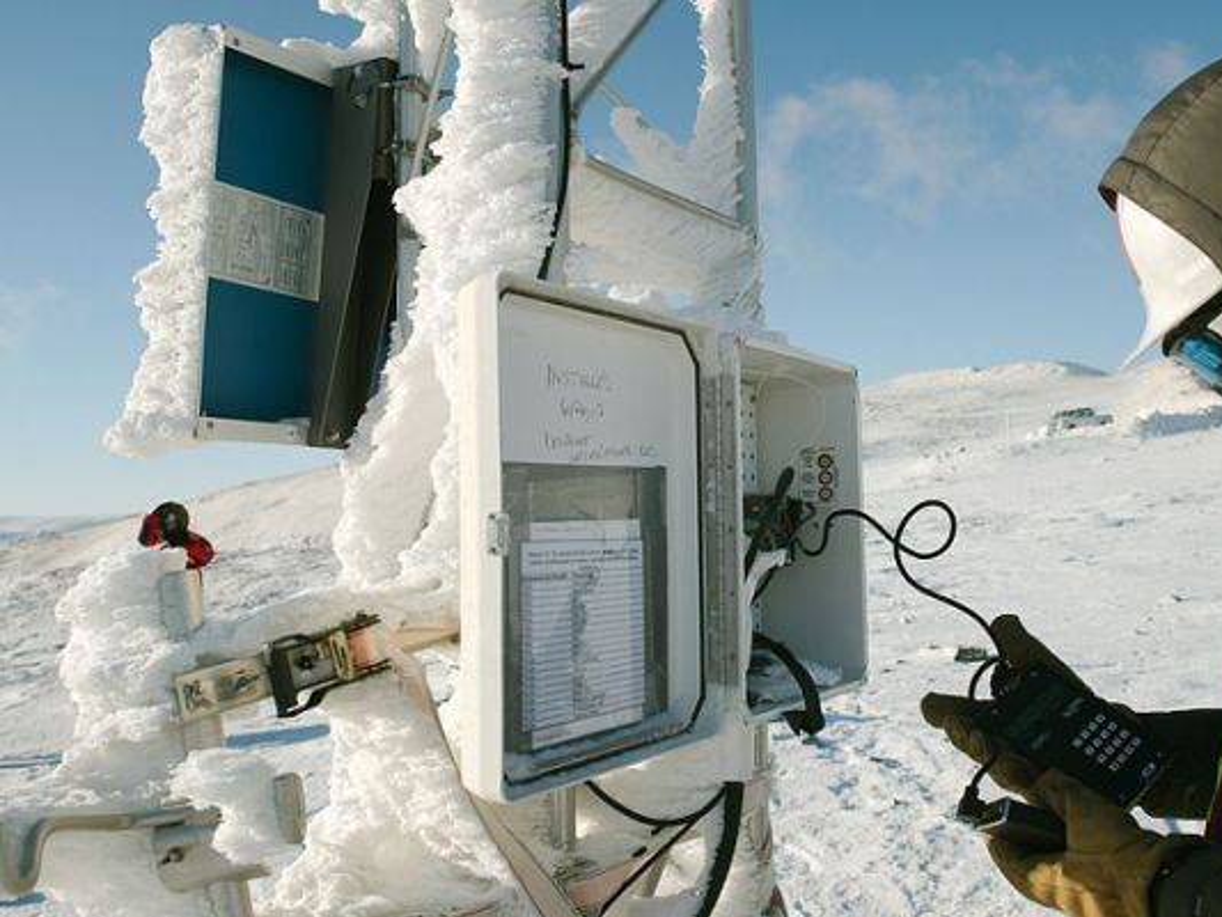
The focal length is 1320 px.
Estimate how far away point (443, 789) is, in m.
1.047
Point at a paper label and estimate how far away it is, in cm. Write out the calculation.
Position in the image: (583, 626)
Endpoints: (576, 737), (585, 521)
Span in pixels = sqrt((585 - 576)**2 + (737 - 521)**2) = 216 px
Physical span ~ 17.4 cm
Depth = focal length * physical span / span in pixels = 1320 * 17.4 / 216 = 106.3 cm
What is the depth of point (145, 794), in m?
0.912
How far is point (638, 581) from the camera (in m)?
1.126
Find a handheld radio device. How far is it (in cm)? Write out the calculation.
Position in the image: (1076, 734)
Endpoints: (996, 688), (1156, 778)
Span in pixels = sqrt((1156 - 996)**2 + (778 - 688)**2) = 184 px
Physical span ~ 17.3 cm
Depth = focal length * physical span / span in pixels = 1320 * 17.3 / 184 = 124.1 cm
